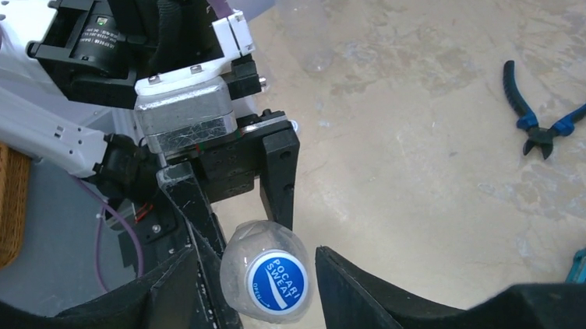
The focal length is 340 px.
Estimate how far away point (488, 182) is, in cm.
43.2
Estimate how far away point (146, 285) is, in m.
0.091
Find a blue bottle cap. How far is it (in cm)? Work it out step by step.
Location: (277, 275)
Opposite edges: (255, 260), (300, 305)
Apparent size = √((300 − 255)² + (305 − 260)²) = 64 px
Physical size ≈ 2.9 cm
Depth = focal length × physical size ÷ apparent size = 340 × 2.9 ÷ 64 = 15.4 cm
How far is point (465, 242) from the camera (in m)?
0.415
